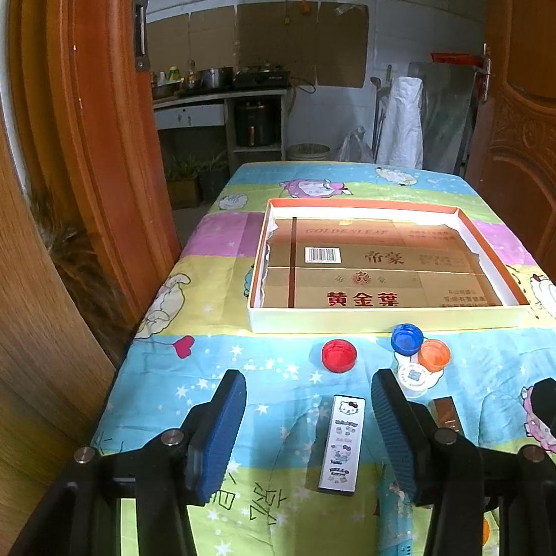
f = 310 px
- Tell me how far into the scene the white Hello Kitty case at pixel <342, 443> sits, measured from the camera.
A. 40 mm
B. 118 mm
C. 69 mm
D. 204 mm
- D
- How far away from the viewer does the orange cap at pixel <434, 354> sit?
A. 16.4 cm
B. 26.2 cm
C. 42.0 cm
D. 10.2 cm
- B
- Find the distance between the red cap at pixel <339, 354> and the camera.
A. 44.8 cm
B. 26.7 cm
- B
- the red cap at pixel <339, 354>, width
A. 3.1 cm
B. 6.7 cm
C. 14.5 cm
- A
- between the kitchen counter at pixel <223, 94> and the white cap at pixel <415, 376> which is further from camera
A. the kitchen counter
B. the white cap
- A
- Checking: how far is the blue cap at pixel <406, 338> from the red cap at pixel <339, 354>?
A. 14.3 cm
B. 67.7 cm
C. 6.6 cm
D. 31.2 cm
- C
